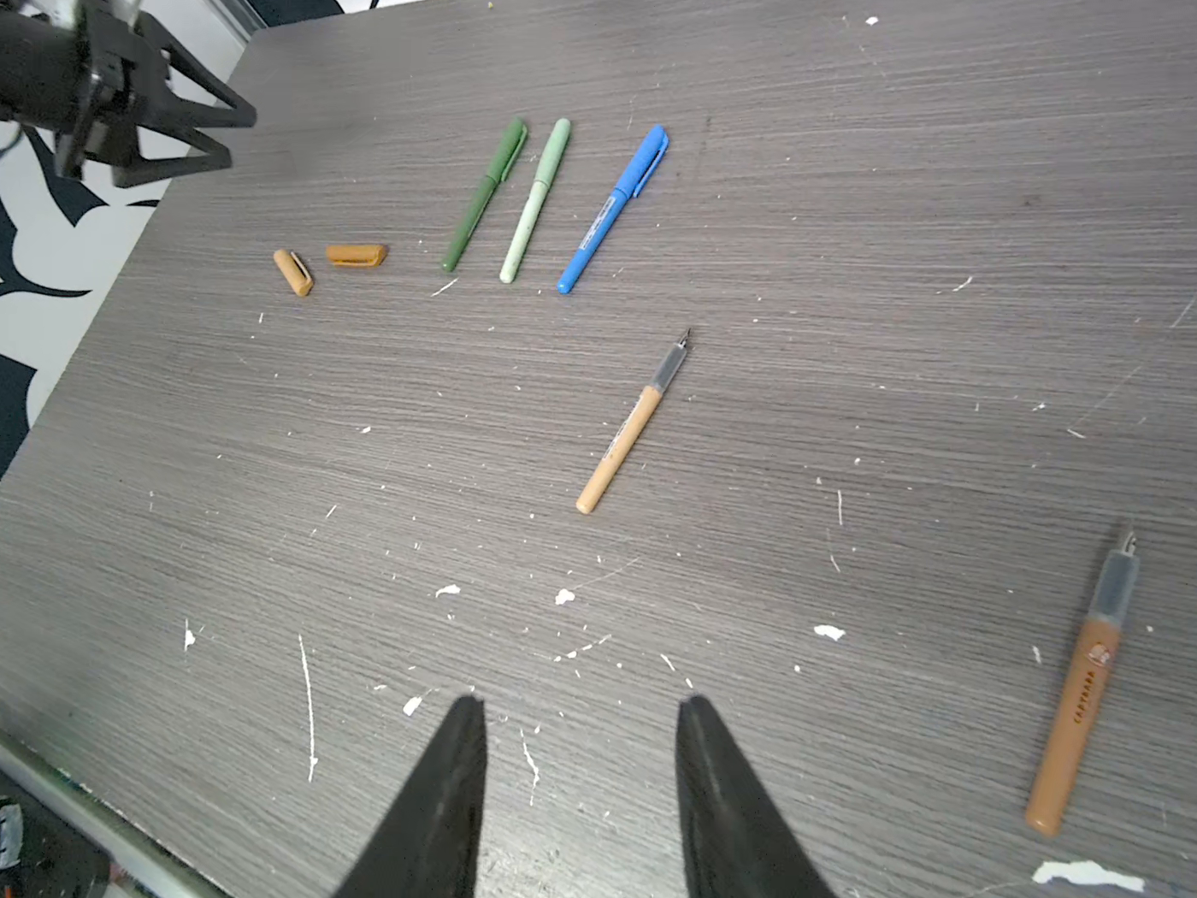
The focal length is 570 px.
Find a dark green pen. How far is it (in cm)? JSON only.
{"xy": [514, 138], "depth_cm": 47.4}
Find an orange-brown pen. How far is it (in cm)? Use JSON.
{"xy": [1101, 629], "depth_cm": 23.4}
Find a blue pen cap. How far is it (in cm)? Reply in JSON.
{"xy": [657, 141], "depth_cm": 41.8}
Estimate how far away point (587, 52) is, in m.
0.500
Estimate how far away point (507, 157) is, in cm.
47.1
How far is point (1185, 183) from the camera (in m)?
0.298
